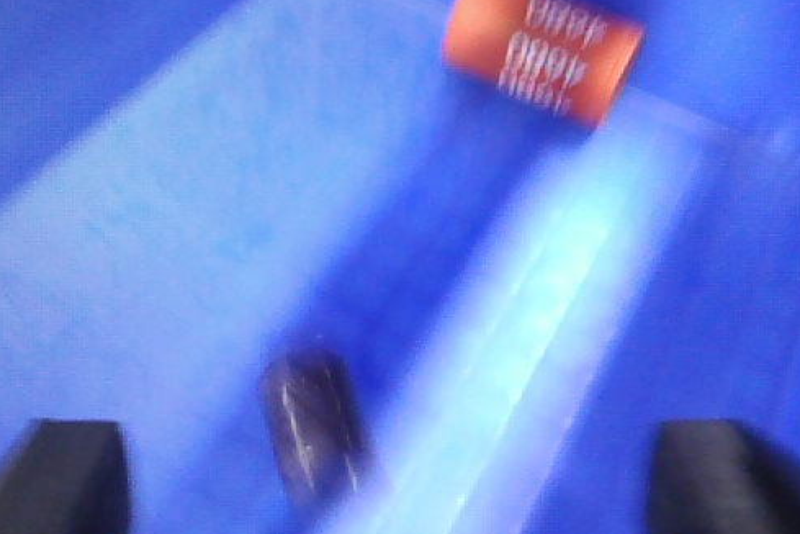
### How long is it, the small dark cylindrical capacitor at column 311, row 425?
5.8 centimeters

### How much distance lies between the small dark cylindrical capacitor at column 311, row 425 and the blue bin at column 113, row 218, point to point?
12.9 centimeters

### From the camera, how far is the blue bin at column 113, row 218?
34.5 centimeters

